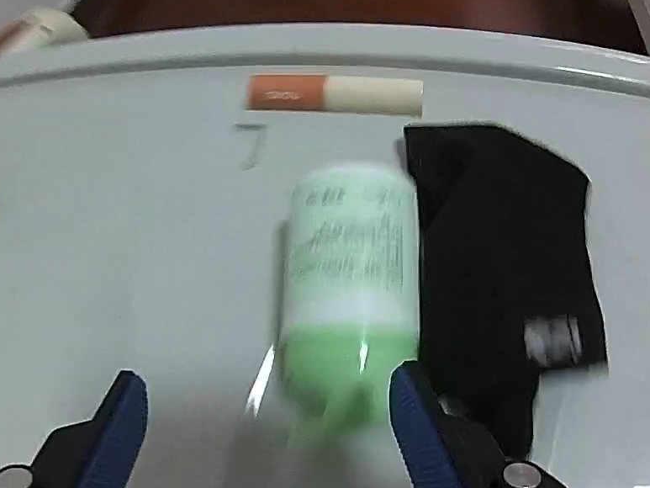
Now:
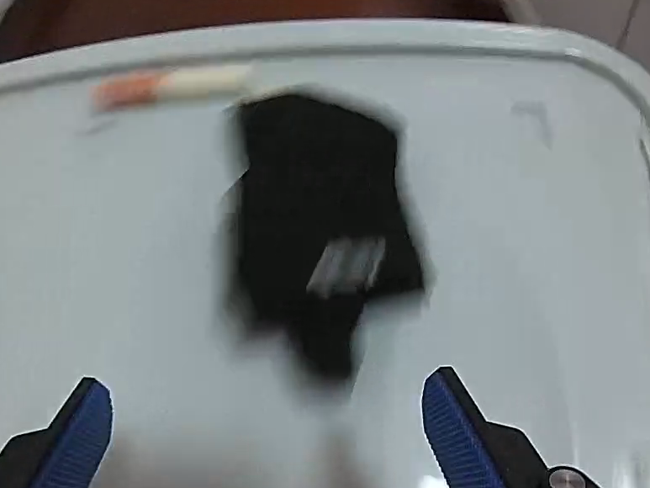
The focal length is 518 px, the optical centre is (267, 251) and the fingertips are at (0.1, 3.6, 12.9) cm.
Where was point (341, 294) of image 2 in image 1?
[555, 362]
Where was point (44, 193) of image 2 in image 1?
[185, 191]
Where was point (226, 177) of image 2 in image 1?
[396, 201]
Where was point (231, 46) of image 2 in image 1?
[395, 50]
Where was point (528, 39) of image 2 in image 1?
out of view
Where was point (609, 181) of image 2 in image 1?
out of view
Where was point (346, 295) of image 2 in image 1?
[557, 363]
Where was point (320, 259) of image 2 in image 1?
[529, 325]
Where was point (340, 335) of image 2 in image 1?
[526, 401]
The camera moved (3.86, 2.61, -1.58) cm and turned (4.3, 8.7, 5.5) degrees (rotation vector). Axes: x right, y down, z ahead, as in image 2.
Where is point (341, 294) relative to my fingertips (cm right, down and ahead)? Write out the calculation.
Same point in image 1: (555, 362)
Lens distortion: too large to triangulate
Depth ≈ 16.7 cm
Right of the camera = (x − centre x) × depth / focal length = (341 − 267) × 16.7 / 518 = 2.4 cm
Down from the camera = (y − centre y) × depth / focal length = (294 − 251) × 16.7 / 518 = 1.4 cm
From the fingertips = (right, down, depth) − fingertips = (2.4, 1.4, 16.7) − (0.1, 3.6, 12.9) = (2.3, -2.2, 3.8) cm
Would the fingertips close on that exact spot? no
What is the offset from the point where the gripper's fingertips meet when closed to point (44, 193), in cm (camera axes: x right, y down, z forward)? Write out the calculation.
Same point in image 1: (185, 191)
Lens distortion: too large to triangulate
Depth ≈ 24.4 cm
Right of the camera ≈ -11.3 cm
Down from the camera ≈ -3.0 cm
From the fingertips = (right, down, depth) − fingertips = (-11.3, -3.0, 24.4) − (0.1, 3.6, 12.9) = (-11.4, -6.6, 11.5) cm
Would the fingertips close on that exact spot? no
